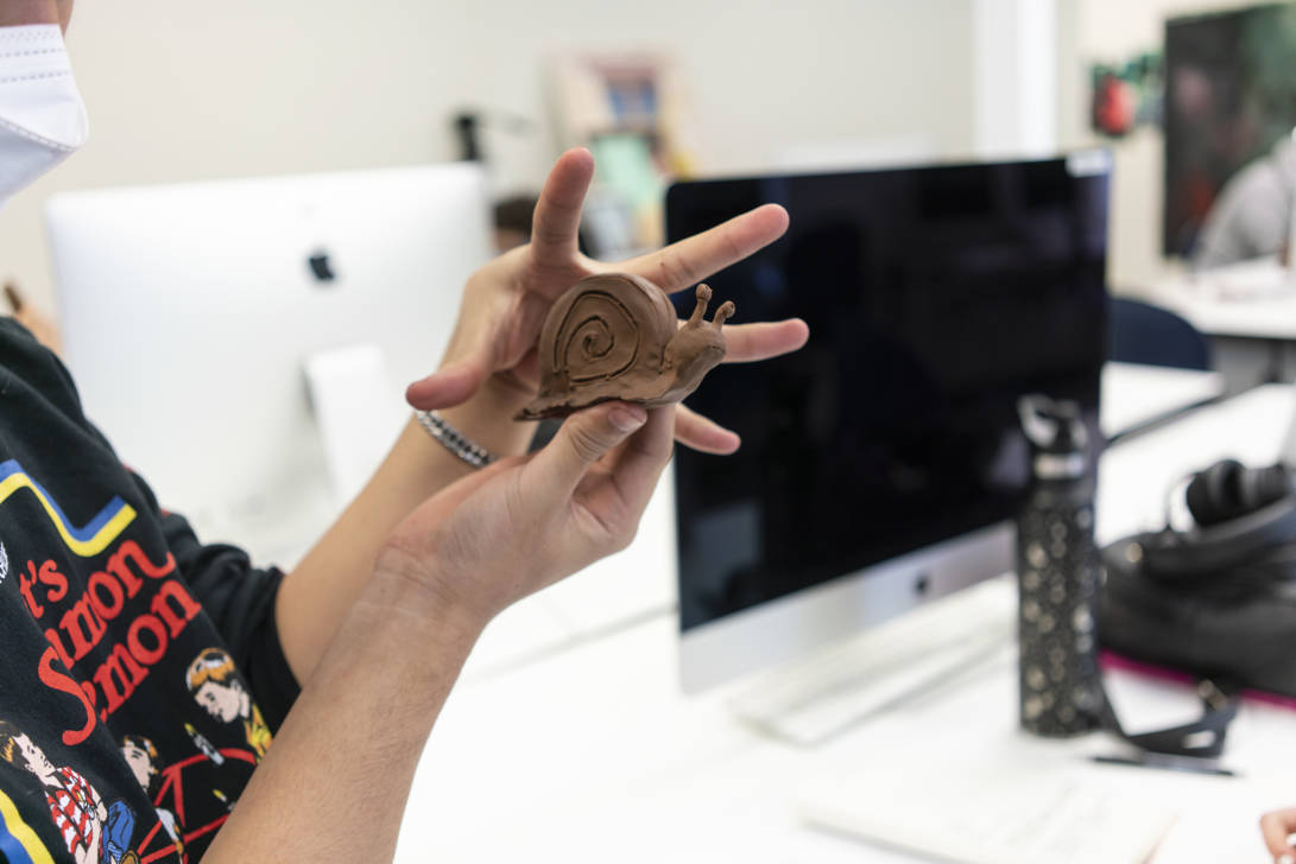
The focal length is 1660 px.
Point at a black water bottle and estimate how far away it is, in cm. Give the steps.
Position in the image: (1056, 575)
Endpoints: (1056, 402), (1059, 735)
Size in the image = sqrt((1059 - 1056)^2 + (735 - 402)^2) = 333 px
True size: about 28.1 cm
Distance = focal length * true size / size in the image = 1660 * 28.1 / 333 = 140.1 cm
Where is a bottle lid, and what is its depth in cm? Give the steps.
Position in the image: (1054, 436)
Endpoints: (1036, 394), (1072, 476)
Size in the image = sqrt((1072 - 1036)^2 + (476 - 394)^2) = 90 px
True size: about 7.5 cm
Distance = focal length * true size / size in the image = 1660 * 7.5 / 90 = 138.3 cm
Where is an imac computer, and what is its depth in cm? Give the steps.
Position in the image: (880, 393)
Endpoints: (701, 688), (1021, 164)
Size in the image = sqrt((1021 - 701)^2 + (688 - 164)^2) = 614 px
True size: about 55.4 cm
Distance = focal length * true size / size in the image = 1660 * 55.4 / 614 = 149.8 cm
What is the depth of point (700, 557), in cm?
139.9
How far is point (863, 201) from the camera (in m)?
1.450
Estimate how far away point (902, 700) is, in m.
1.508
